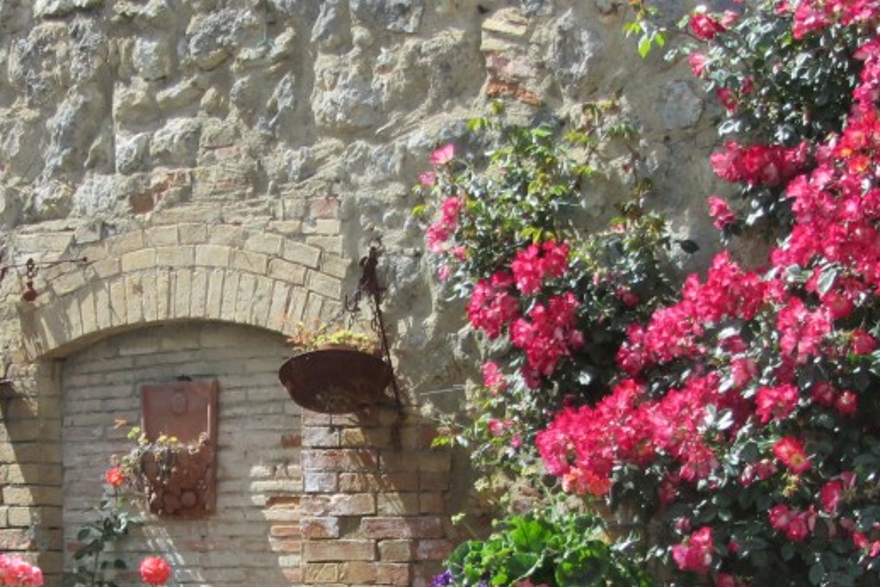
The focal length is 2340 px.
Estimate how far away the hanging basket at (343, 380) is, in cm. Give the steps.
Edge pixels: (279, 380), (395, 380)
Actual size ≈ 33.3 cm
Size in pixels = 395 - 279 = 116 px
Distance from the camera = focal length * actual size / size in pixels = 2340 * 33.3 / 116 = 671.7 cm
